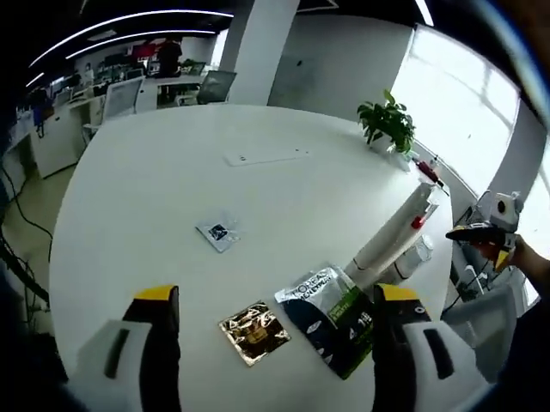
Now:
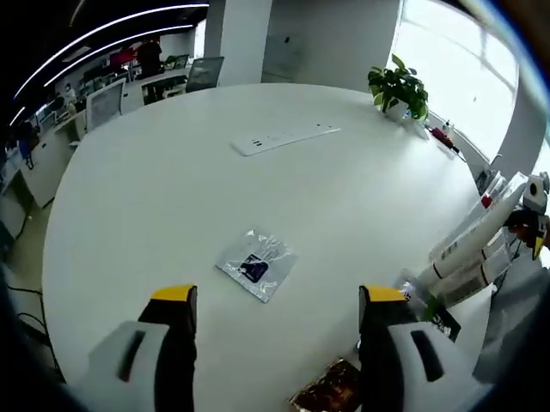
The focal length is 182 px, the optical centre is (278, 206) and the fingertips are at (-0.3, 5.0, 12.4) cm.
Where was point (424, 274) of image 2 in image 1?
[349, 265]
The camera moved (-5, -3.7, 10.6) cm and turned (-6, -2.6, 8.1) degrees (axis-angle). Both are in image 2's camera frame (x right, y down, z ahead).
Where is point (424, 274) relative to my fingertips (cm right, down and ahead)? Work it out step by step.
Same point in image 1: (349, 265)
Lens distortion: too large to triangulate
Estimated depth ≈ 16.1 cm
Right of the camera ≈ 18.5 cm
Down from the camera ≈ 8.6 cm
Offset = (right, down, depth) - fingertips = (18.5, 8.6, 16.1) - (-0.3, 5.0, 12.4) = (18.8, 3.6, 3.7) cm
Would the fingertips close on that exact spot? no
